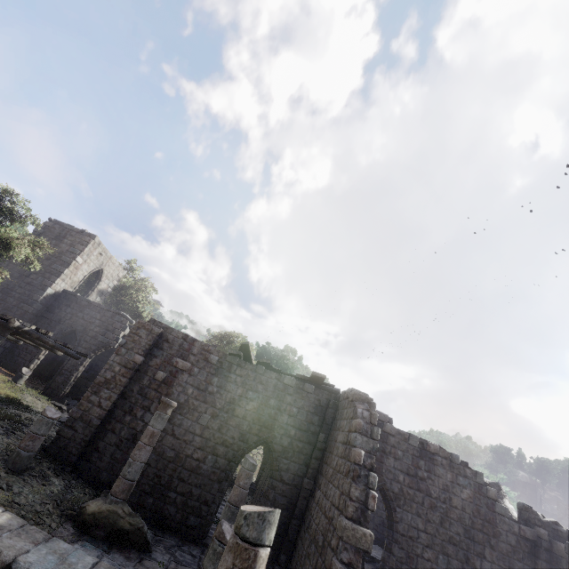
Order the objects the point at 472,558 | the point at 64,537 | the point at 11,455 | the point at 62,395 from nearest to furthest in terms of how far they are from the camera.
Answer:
the point at 64,537 → the point at 11,455 → the point at 472,558 → the point at 62,395

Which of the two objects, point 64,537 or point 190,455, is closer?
point 64,537

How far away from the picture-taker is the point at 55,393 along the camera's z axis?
1828 centimetres

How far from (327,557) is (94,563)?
5.63m

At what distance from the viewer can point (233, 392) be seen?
522 inches

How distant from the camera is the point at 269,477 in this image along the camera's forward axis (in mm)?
12016

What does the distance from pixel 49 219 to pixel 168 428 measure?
2072cm

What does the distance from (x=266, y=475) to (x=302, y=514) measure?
7.32ft

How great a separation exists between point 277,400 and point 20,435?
10.5m

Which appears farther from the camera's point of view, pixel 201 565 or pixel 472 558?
pixel 472 558

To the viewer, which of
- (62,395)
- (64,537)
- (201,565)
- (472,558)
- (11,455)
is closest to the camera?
(64,537)

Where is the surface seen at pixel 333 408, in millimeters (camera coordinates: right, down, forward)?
(2266, 5694, 13062)

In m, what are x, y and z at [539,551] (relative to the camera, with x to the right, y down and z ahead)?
(10.23, 10.73, 11.42)

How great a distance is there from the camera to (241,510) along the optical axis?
3.51 m

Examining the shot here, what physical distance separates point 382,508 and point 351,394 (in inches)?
594

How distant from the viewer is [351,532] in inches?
276

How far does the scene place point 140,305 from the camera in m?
28.4

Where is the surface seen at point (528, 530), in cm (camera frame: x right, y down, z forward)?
(1013, 1021, 1181)

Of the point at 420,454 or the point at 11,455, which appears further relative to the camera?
the point at 420,454

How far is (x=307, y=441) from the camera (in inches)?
496

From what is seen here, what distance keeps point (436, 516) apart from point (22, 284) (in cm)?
2798

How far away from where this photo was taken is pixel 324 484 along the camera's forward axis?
33.2ft

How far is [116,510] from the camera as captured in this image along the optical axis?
27.9 ft
